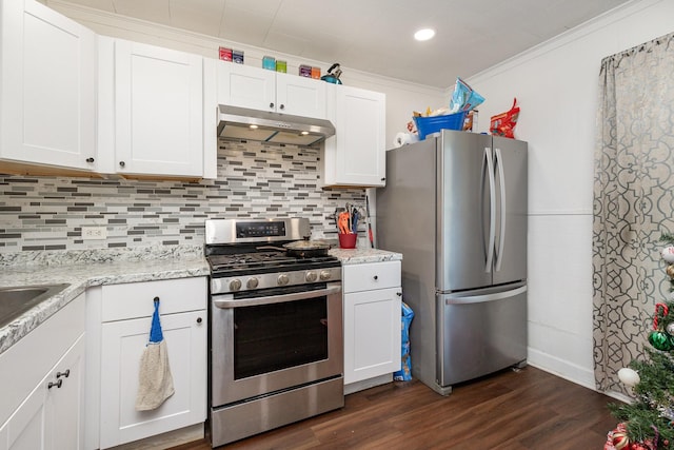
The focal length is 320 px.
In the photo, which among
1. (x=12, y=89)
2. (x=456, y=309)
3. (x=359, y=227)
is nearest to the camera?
(x=12, y=89)

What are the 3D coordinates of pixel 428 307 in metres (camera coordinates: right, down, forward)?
(0.65, 0.59, 2.30)

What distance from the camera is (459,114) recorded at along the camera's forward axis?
235cm

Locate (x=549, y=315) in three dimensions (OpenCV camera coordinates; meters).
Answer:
(1.65, 0.71, 2.50)

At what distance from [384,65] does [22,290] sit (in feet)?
9.20

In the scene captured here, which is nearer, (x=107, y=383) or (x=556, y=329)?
(x=107, y=383)

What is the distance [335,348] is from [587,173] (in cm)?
212

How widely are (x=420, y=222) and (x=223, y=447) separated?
1.82 metres

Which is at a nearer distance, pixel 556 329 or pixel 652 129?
pixel 652 129

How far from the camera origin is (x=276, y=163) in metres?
2.54

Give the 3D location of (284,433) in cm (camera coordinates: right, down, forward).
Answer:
(-29, 117, 179)

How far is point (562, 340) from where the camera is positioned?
94.5 inches

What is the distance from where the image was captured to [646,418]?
1.23 m

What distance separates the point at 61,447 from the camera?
119 cm

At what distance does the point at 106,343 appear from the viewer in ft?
4.92

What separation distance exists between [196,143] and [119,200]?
2.11ft

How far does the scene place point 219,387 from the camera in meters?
1.68

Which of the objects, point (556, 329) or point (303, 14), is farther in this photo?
point (556, 329)

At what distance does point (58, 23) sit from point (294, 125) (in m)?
1.22

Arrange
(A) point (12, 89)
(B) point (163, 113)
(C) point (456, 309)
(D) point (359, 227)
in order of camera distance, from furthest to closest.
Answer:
(D) point (359, 227) > (C) point (456, 309) > (B) point (163, 113) > (A) point (12, 89)

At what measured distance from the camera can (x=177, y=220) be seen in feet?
7.22

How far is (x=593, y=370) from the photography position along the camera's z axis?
7.30 ft

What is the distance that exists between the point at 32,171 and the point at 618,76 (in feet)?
11.6
